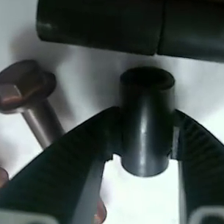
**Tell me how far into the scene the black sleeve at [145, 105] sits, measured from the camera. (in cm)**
About 10.5 centimeters

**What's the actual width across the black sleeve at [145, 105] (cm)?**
About 1.7 centimeters

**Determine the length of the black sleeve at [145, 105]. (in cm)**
About 3.8 centimeters

